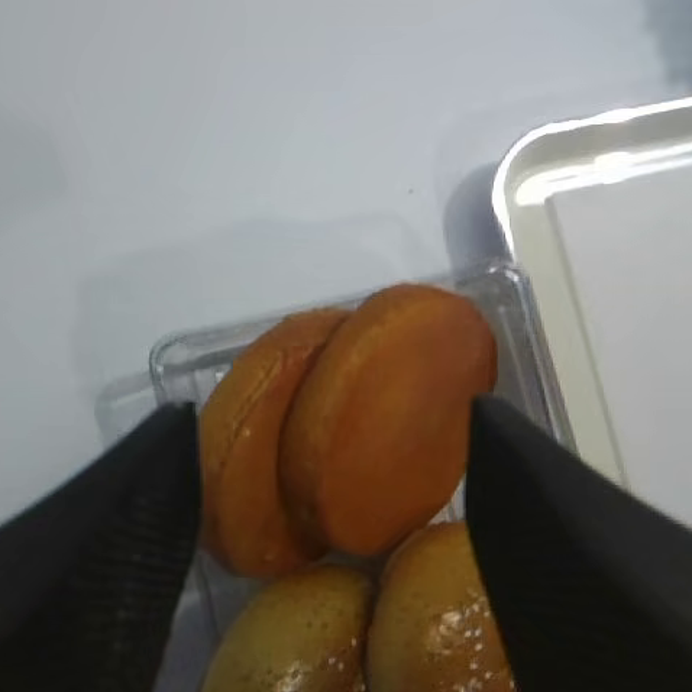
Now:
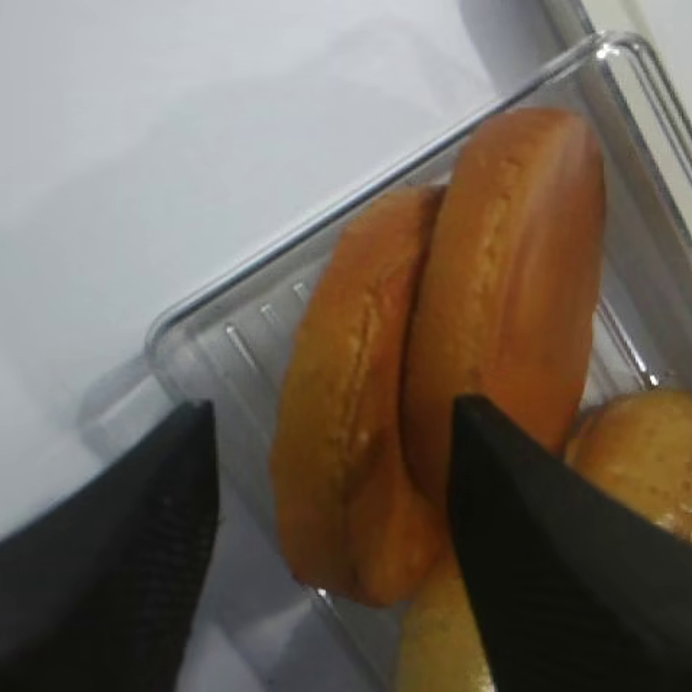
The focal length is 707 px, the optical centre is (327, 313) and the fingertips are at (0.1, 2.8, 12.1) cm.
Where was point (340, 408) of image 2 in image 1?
[238, 407]
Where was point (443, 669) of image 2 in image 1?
[259, 632]
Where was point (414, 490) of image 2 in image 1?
[279, 499]
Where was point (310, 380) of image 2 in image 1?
[228, 386]
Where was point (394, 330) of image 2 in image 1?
[291, 378]
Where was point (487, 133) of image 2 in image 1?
[391, 289]
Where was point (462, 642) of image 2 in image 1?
[279, 621]
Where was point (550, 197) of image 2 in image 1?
[423, 339]
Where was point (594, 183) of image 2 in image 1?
[478, 350]
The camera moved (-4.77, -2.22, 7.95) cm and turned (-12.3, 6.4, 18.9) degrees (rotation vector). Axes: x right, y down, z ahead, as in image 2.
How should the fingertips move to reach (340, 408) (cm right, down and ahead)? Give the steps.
In image 1: (238, 407)
Lens distortion: small
Corrected for the turn = (238, 407) rotated by (12.3, -6.4, -18.9) degrees = (170, 295)
Disparity in x = 170 - 340 = -170 px
Pixels from centre = 170 - 327 = -157 px
Depth = (focal length * move right - pixels from centre * move ahead) / disparity = (707 * (-4.77) - (-157) * 7.95) / (-170) = (-3372.39 - (-1248.15)) / (-170) = -2124.24 / (-170) = 12.5 cm
Right of the camera = (x - centre x) * depth / focal length = (340 - 327) * 12.5 / 707 = 0.2 cm
Down from the camera = (y - centre y) * depth / focal length = (408 - 313) * 12.5 / 707 = 1.7 cm
From the fingertips = (right, down, depth) - fingertips = (0.2, 1.7, 12.5) - (0.1, 2.8, 12.1) = (0.1, -1.1, 0.4) cm
Between the fingers? maybe
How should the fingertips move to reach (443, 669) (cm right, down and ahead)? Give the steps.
In image 1: (259, 632)
Lens distortion: small
Corrected for the turn = (259, 632) rotated by (12.3, -6.4, -18.9) degrees = (264, 484)
Disparity in y = 484 - 669 = -185 px
Pixels from centre = 484 - 313 = 171 px
Depth = (focal length * move down - pixels from centre * move ahead) / disparity = (707 * (-2.22) - 171 * 7.95) / (-185) = (-1569.54 - 1359.45) / (-185) = -2928.99 / (-185) = 15.8 cm
Right of the camera = (x - centre x) * depth / focal length = (443 - 327) * 15.8 / 707 = 2.6 cm
Down from the camera = (y - centre y) * depth / focal length = (669 - 313) * 15.8 / 707 = 8.0 cm
From the fingertips = (right, down, depth) - fingertips = (2.6, 8.0, 15.8) - (0.1, 2.8, 12.1) = (2.5, 5.2, 3.7) cm
Between the fingers? no
